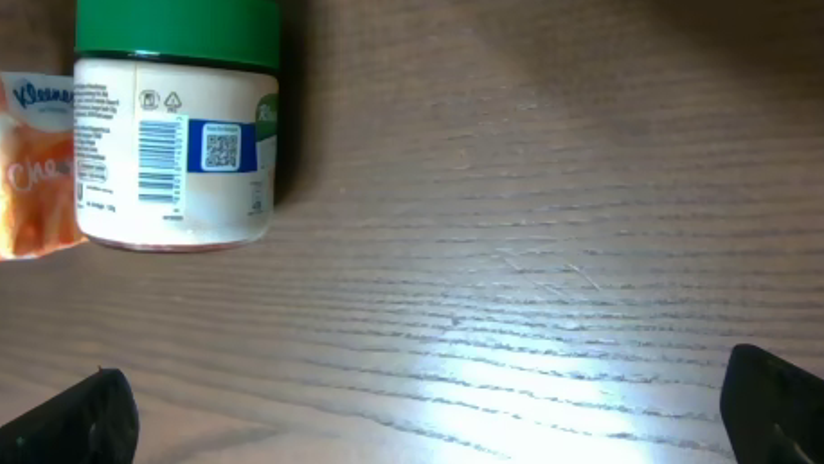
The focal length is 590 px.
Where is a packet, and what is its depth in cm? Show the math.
Position in the image: (9, 105)
Opposite edges: (10, 72), (23, 258)
Span in the image = √((23 − 10)² + (258 − 72)²) = 186 px
Physical span ≈ 7.0 cm
Distance from the camera = focal length × physical span ÷ span in the image = 590 × 7.0 ÷ 186 = 22.2 cm
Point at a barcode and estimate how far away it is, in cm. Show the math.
Position in the image: (161, 133)
Opposite edges: (161, 121), (161, 204)
Span in the image = 204 − 121 = 83 px
Physical span ≈ 2.5 cm
Distance from the camera = focal length × physical span ÷ span in the image = 590 × 2.5 ÷ 83 = 17.8 cm
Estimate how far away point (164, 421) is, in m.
0.275
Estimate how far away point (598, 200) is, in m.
0.193
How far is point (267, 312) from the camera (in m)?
0.246
